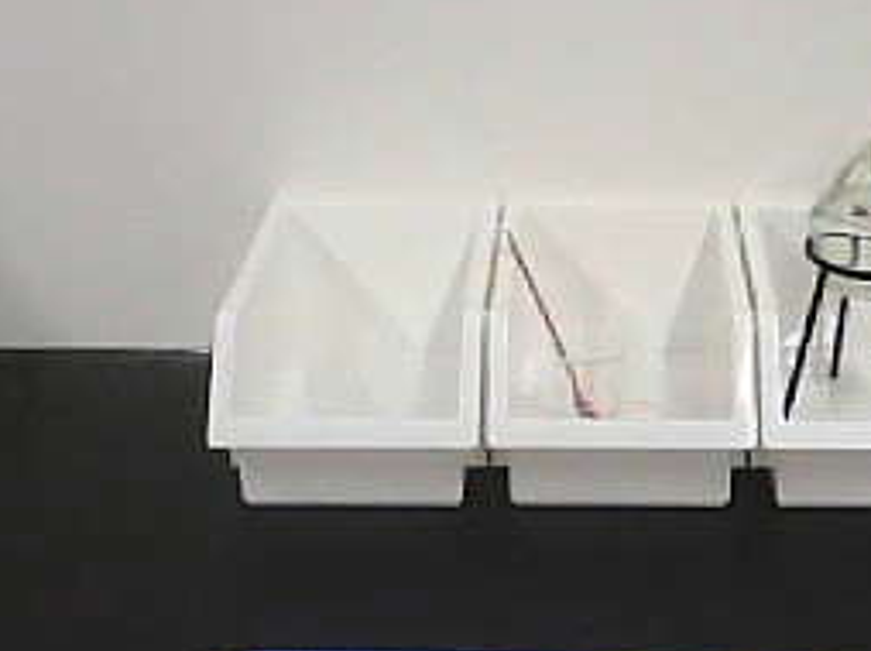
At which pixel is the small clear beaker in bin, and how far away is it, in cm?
(564, 378), 111.4 cm
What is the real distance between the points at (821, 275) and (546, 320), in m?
0.188
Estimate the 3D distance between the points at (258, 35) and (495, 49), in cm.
15.3
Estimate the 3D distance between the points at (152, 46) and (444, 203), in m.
0.214
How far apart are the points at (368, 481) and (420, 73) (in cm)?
28.4
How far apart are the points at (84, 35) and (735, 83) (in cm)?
42.6
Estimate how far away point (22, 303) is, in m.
1.176
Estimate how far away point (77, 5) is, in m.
1.091
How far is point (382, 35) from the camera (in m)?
1.094
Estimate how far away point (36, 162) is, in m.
1.132
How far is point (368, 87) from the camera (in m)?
1.107
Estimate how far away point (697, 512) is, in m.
0.990
